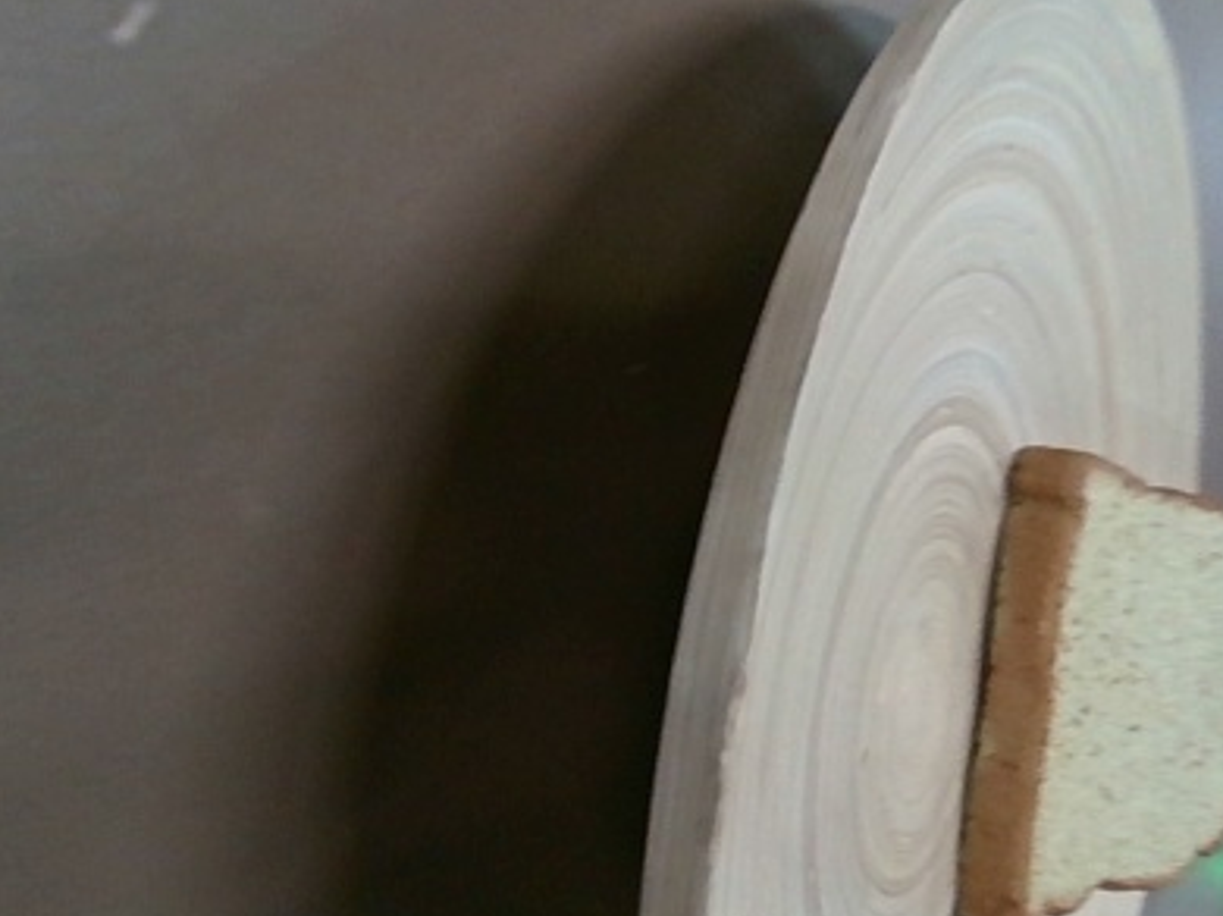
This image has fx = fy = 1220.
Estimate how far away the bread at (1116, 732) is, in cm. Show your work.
True size: about 9.7 cm
Edge pixels: (1094, 895), (1151, 488)
Size in pixels = sqrt((1151 - 1094)^2 + (895 - 488)^2) = 411 px
Depth = focal length * true size / size in pixels = 1220 * 9.7 / 411 = 28.8 cm
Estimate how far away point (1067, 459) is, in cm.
25.2
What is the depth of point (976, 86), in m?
0.194
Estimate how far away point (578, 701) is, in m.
0.186
